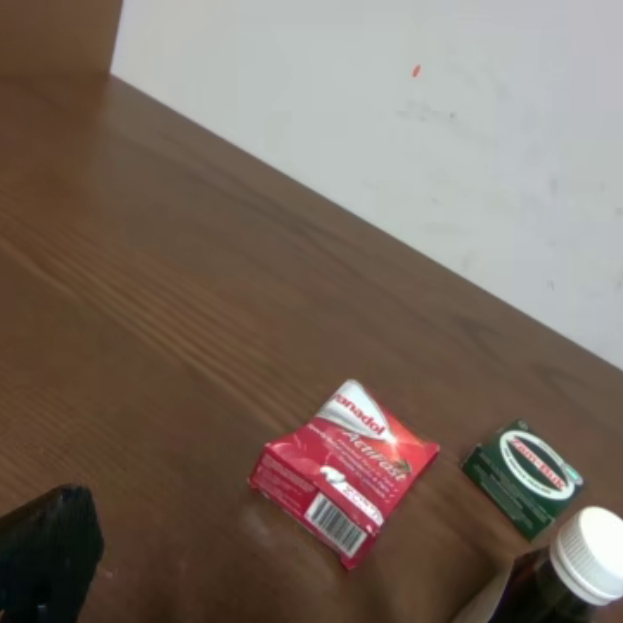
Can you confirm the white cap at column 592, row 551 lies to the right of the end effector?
yes
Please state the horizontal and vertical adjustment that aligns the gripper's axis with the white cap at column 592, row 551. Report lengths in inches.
right 3.5, down 3.7
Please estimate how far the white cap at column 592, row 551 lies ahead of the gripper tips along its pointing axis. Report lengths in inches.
2.9
